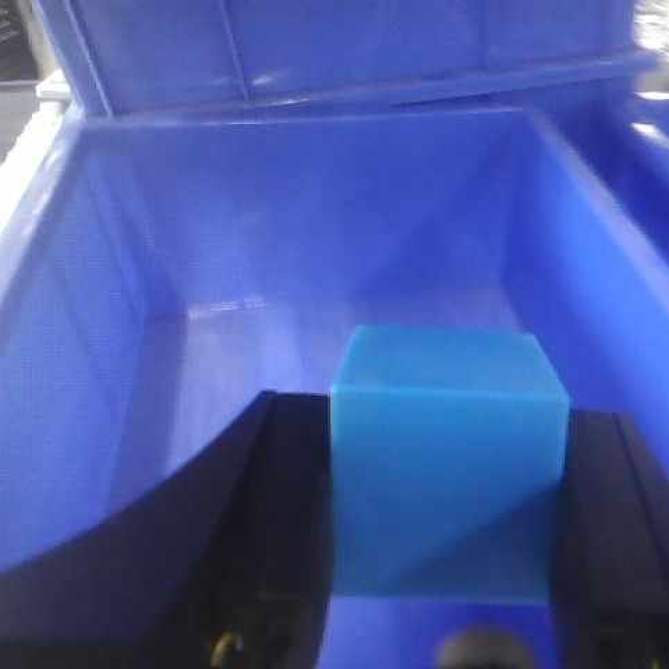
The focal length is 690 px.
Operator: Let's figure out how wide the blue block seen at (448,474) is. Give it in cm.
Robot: About 3.3 centimetres, judging by the image.
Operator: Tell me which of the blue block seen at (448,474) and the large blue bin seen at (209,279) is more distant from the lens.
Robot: The large blue bin.
